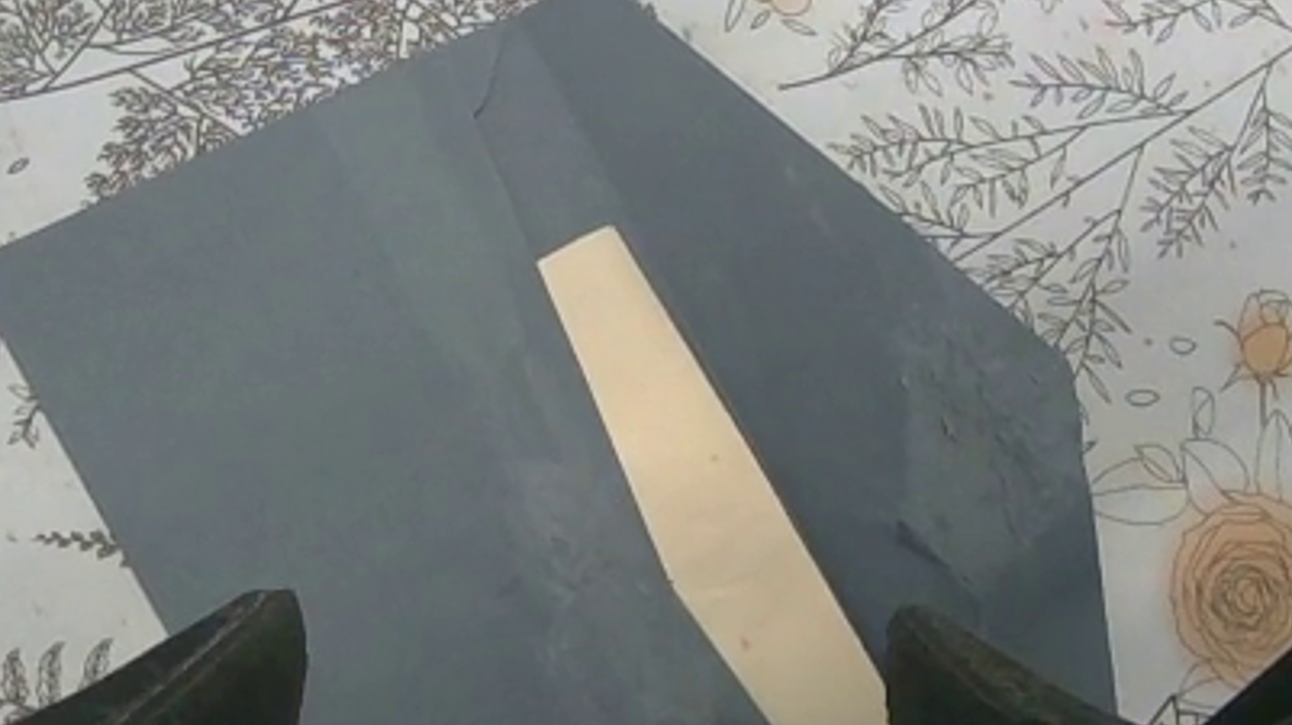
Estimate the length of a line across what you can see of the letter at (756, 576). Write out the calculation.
True size ≈ 2.6 cm
Endpoints: (691, 614), (806, 548)
Apparent size = sqrt((806 - 691)^2 + (614 - 548)^2) = 133 px
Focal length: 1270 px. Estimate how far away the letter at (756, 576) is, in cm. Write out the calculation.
Depth = focal length * true size / apparent size = 1270 * 2.6 / 133 = 24.8 cm
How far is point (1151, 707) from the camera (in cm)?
25.7
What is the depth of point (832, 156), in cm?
25.5
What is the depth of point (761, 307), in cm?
24.7
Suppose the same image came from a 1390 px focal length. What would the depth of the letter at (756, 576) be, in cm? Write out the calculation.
Depth = focal length * true size / apparent size = 1390 * 2.6 / 133 = 27.2 cm
